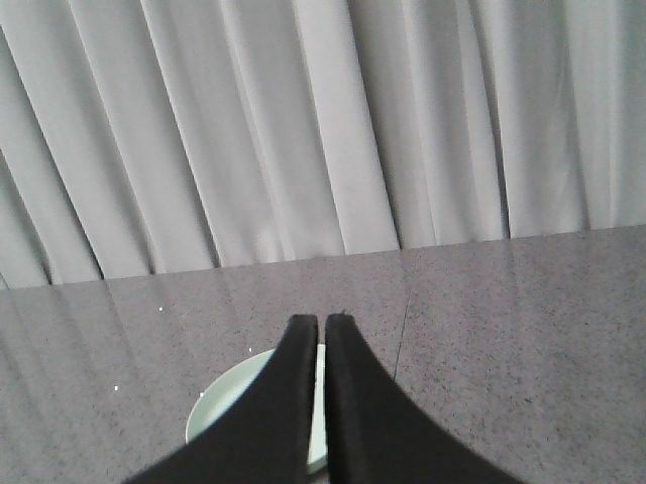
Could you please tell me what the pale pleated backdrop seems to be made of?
Fabric, it seems

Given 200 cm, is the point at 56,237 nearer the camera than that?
Yes.

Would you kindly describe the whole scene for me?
A pale green, rounded dish sits on a dark surface, partly hidden by the dark gripper reaching in from the bottom edge. Behind it, a pale curtain hangs in vertical folds across the view.

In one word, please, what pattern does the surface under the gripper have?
Speckled

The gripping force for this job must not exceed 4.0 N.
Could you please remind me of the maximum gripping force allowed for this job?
4.0 N

